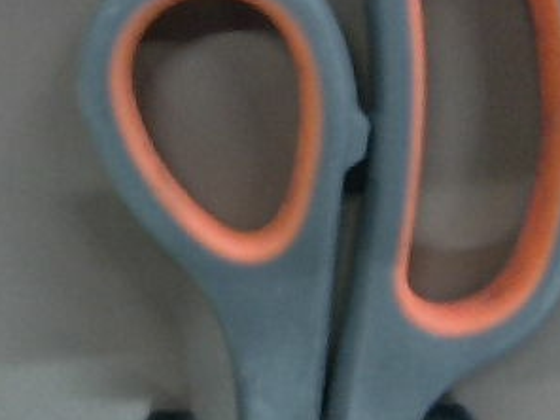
> camera to the spot at pixel 262,178 distance pls
14.2 centimeters.
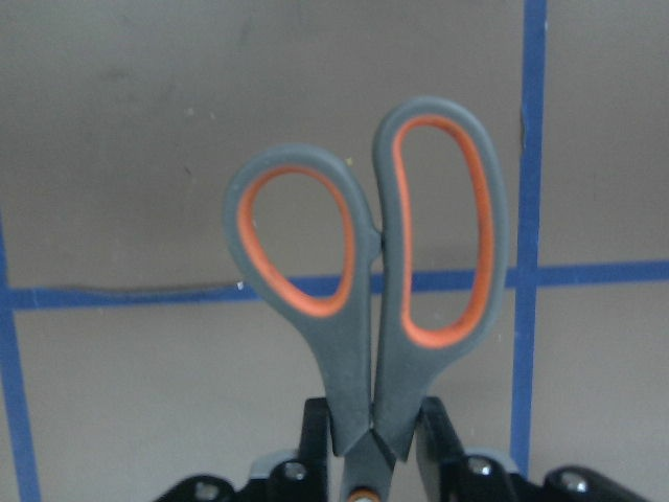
> camera to the spot at pixel 97,273 distance pls
21.6 centimeters.
